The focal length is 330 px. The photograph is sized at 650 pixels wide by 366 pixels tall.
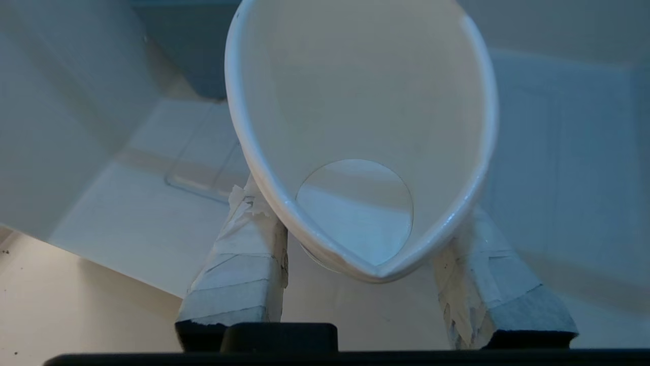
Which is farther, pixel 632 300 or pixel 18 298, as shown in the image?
pixel 18 298

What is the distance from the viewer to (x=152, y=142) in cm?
21.6

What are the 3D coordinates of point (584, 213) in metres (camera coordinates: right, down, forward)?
(0.125, 0.014, 0.159)

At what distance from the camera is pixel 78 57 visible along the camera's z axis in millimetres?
180

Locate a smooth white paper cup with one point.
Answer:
[366, 127]

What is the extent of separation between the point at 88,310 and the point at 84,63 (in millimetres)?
159

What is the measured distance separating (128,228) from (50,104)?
0.077 m

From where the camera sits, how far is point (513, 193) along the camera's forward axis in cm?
17.0

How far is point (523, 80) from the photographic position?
20.0 centimetres

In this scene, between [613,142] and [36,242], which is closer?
[613,142]

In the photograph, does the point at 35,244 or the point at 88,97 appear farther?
the point at 35,244

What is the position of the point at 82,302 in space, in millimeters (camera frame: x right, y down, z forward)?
(-167, 80, 224)

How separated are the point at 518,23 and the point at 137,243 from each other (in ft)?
0.843

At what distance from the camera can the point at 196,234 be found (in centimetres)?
18.1

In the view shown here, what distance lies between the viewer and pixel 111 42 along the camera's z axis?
19.1cm

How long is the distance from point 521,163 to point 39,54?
256 millimetres

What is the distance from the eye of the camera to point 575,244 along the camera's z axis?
15.3cm

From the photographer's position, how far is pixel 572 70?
0.197 meters
